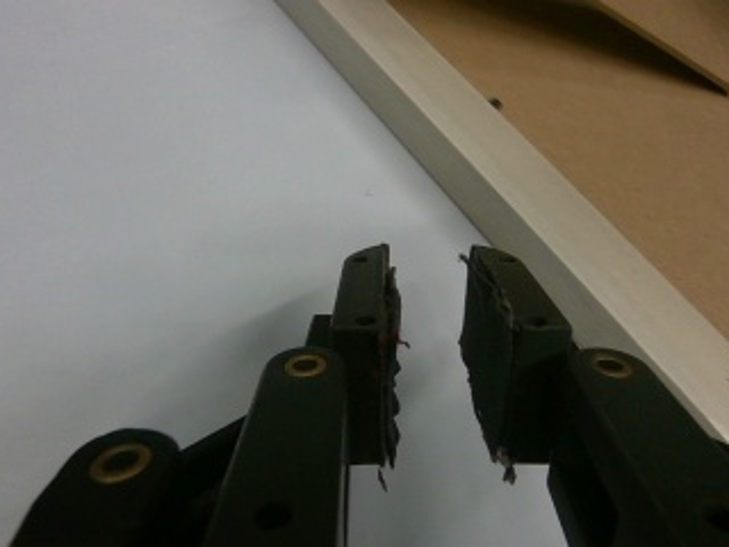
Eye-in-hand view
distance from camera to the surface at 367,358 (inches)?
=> ~3 inches
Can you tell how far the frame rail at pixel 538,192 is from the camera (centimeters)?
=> ~15 centimeters
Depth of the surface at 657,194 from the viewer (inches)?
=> ~7 inches
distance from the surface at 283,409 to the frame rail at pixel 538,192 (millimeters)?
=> ~116 millimeters
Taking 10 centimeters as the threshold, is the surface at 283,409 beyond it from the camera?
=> nope
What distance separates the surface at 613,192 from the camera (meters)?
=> ~0.17 meters
